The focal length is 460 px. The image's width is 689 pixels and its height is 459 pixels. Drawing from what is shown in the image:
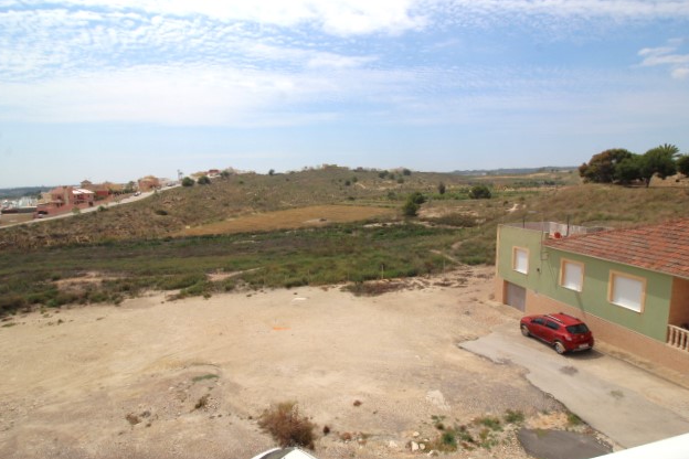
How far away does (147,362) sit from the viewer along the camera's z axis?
19.8 meters

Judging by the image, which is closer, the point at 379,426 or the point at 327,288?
the point at 379,426

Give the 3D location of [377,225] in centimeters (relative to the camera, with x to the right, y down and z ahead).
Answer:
(513, -57, 7340)

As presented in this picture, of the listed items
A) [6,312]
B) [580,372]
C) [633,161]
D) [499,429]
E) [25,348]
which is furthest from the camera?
[633,161]

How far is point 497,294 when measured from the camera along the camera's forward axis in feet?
86.1

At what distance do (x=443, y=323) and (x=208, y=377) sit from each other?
453 inches

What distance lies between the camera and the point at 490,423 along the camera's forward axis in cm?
1304

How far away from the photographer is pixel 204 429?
532 inches

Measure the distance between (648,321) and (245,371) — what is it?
49.2ft

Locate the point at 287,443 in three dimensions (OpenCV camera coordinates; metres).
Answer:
(-1.54, 5.77, 12.40)

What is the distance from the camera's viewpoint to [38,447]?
13.2 m

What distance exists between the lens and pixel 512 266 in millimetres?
24501

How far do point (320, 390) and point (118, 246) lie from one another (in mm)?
53324

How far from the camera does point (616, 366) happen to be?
16.6 meters

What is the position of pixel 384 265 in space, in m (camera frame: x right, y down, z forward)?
(3.29, 2.96, 38.01)

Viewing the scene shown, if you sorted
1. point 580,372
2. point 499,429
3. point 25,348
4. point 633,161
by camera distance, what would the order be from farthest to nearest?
point 633,161 > point 25,348 > point 580,372 > point 499,429

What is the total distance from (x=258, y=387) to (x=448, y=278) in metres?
20.2

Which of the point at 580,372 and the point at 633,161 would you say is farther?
the point at 633,161

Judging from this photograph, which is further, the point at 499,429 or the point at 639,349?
the point at 639,349

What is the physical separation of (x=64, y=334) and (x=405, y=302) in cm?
1875

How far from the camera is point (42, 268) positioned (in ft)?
144

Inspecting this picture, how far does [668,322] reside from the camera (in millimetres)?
16081

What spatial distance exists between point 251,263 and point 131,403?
1115 inches
